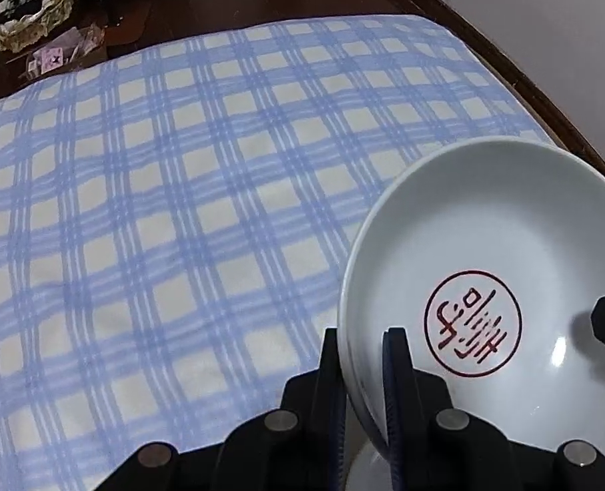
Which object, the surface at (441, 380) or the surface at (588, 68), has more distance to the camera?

The surface at (588, 68).

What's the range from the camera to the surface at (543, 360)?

Its depth is about 0.137 m.

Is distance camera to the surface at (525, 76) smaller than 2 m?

yes

